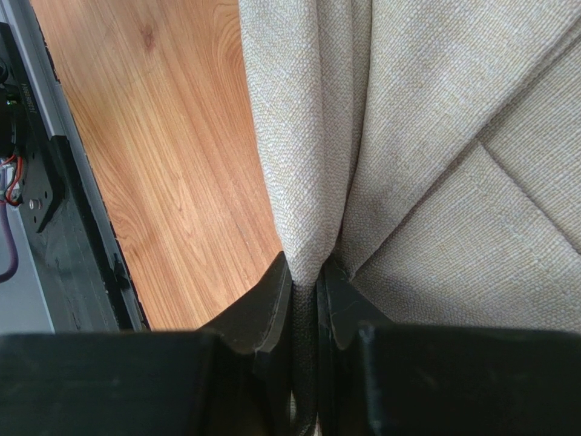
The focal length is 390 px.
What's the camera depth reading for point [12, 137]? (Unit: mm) 346
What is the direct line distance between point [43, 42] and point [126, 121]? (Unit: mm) 156
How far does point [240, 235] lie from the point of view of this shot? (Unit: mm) 189
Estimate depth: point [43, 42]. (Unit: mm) 333
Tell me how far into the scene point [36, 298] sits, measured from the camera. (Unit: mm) 390
